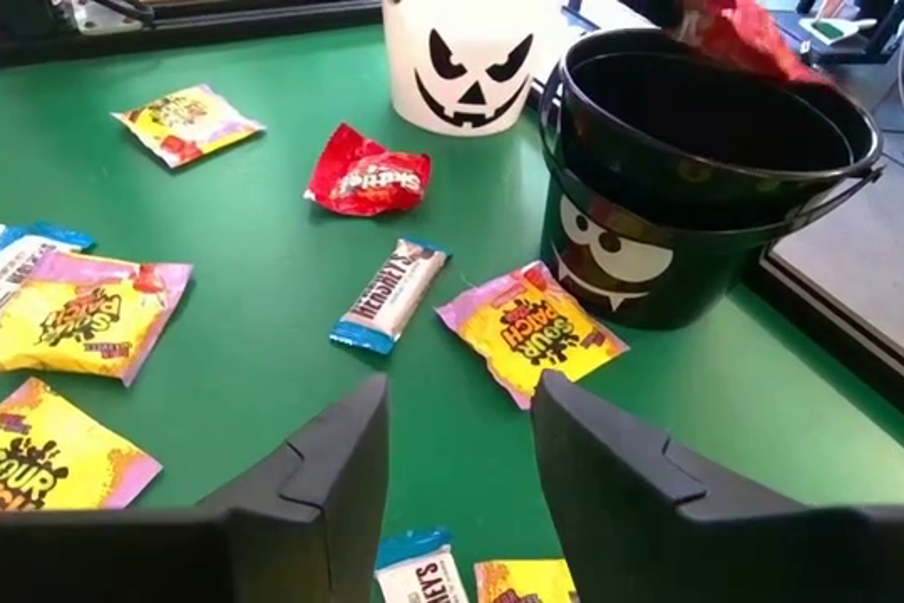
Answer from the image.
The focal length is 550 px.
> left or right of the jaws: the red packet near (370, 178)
Left
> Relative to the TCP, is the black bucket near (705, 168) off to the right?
Yes
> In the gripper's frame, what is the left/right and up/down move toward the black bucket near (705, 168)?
Right 0.105 metres, then up 0.030 metres
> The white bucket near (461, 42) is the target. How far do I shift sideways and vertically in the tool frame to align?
Right 0.019 metres, then up 0.092 metres
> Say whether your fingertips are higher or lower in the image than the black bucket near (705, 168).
Lower
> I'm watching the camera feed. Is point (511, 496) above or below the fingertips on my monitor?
Below
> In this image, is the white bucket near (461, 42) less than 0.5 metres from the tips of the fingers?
Yes
